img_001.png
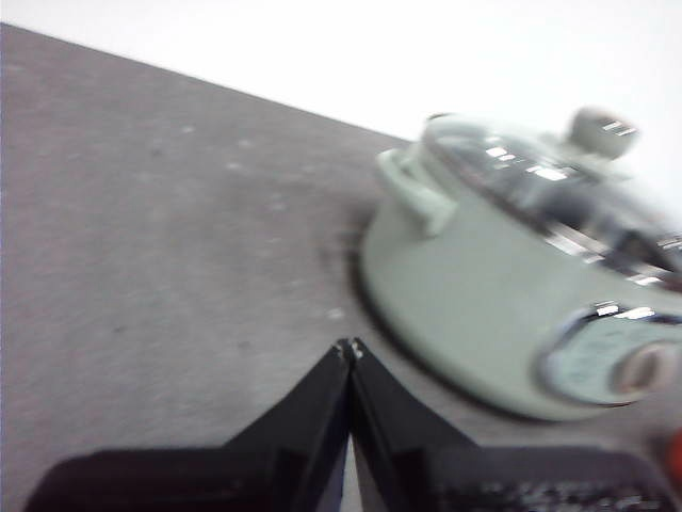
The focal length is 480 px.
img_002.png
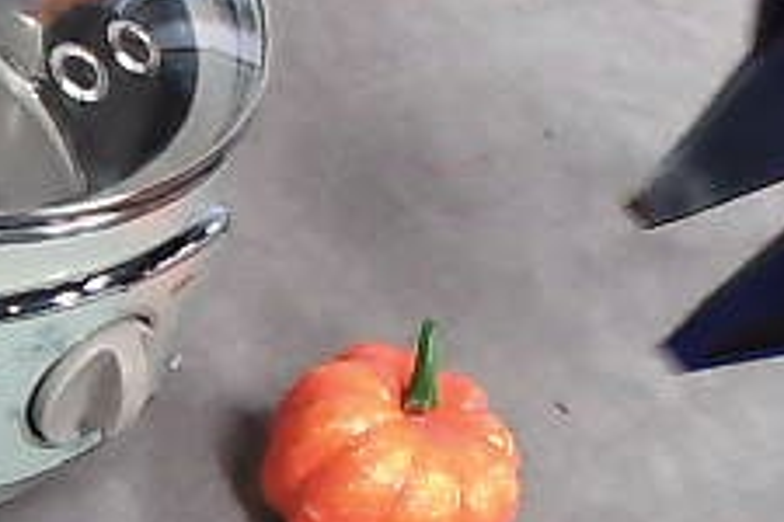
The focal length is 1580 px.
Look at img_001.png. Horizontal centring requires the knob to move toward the left.
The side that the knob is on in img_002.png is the left.
